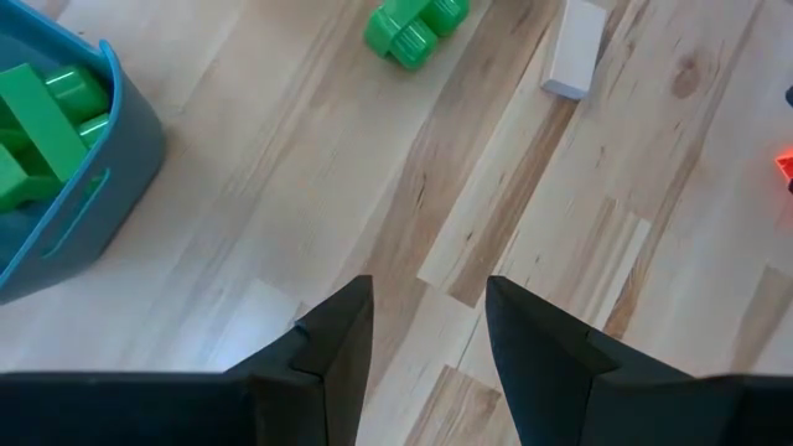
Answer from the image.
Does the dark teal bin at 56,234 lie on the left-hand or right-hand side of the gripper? Left.
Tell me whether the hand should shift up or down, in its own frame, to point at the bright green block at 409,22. Up.
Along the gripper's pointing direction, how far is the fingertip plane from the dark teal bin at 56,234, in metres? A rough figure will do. 0.06 metres.
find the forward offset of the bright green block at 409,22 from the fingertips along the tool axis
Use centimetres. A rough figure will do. 17 centimetres.
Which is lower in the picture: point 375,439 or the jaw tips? Point 375,439.
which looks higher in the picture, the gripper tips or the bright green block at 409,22 The bright green block at 409,22.
